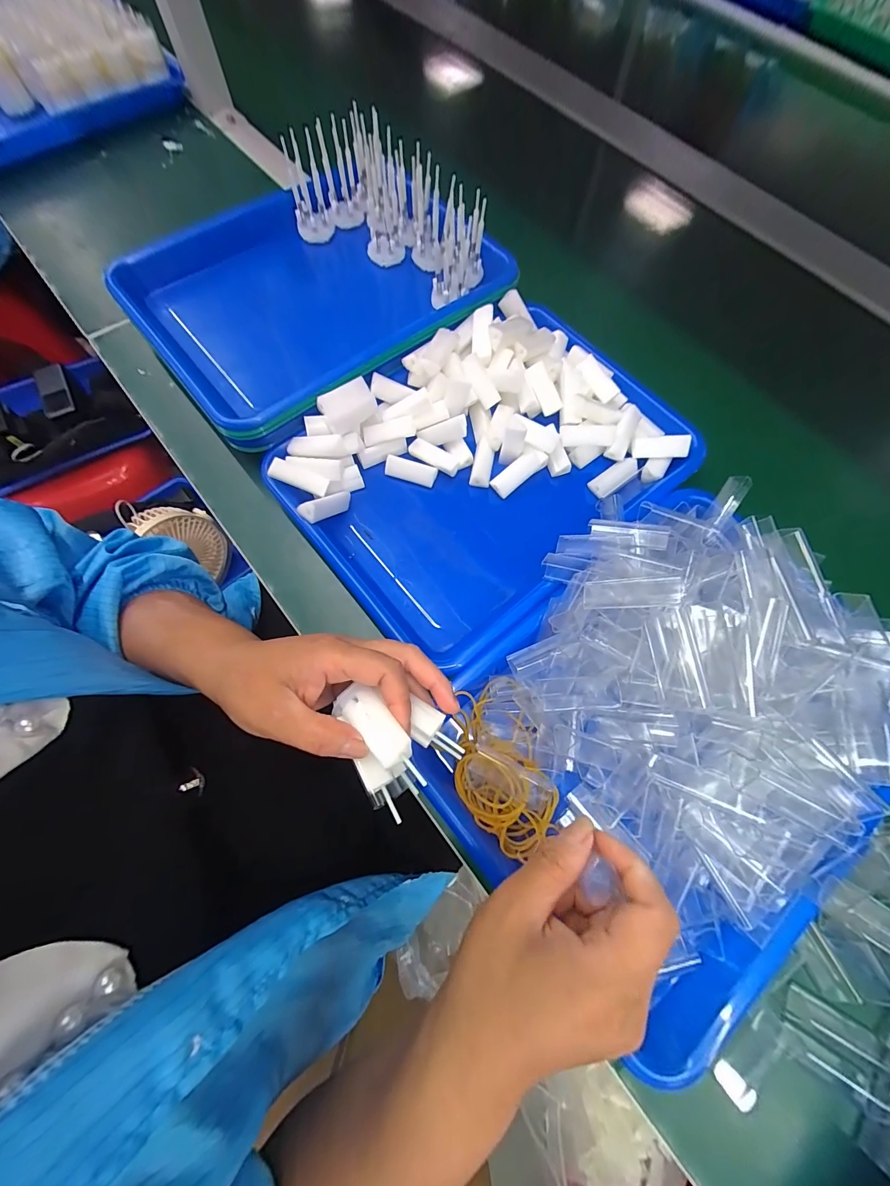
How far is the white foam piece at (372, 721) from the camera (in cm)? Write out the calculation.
Opposite edges: (345, 690), (408, 759)
Physical size ~ 5.2 cm
Size in pixels = sqrt((408 - 345)**2 + (759 - 690)**2) = 93 px
Focal length ~ 390 px
Distance = focal length * physical size / size in pixels = 390 * 5.2 / 93 = 21.8 cm
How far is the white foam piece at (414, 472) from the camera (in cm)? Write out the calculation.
Opposite edges: (385, 463), (436, 479)
Physical size ~ 4.8 cm
Size in pixels = sqrt((436 - 385)**2 + (479 - 463)**2) = 53 px
Distance = focal length * physical size / size in pixels = 390 * 4.8 / 53 = 35.3 cm
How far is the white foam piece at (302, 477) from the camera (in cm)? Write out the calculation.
Opposite edges: (269, 464), (328, 491)
Physical size ~ 5.3 cm
Size in pixels = sqrt((328 - 269)**2 + (491 - 464)**2) = 65 px
Distance = focal length * physical size / size in pixels = 390 * 5.3 / 65 = 31.8 cm
